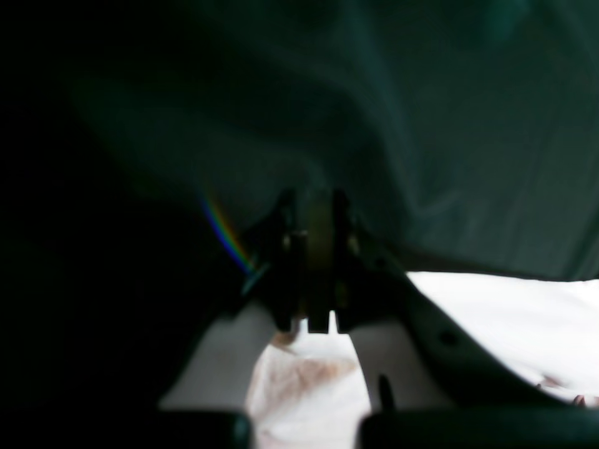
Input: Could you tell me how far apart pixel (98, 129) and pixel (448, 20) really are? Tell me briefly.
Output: Straight-line distance, pixel (98, 129) to pixel (448, 20): 8.3 inches.
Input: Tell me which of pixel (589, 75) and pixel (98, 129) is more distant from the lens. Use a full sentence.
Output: Of pixel (589, 75) and pixel (98, 129), the camera is farther from pixel (589, 75).
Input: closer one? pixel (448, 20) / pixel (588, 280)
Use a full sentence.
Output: Pixel (448, 20) and pixel (588, 280) differ in depth, and the closer of them is pixel (448, 20).
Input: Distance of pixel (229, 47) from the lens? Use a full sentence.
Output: In camera coordinates, pixel (229, 47) has a depth of 6.2 inches.
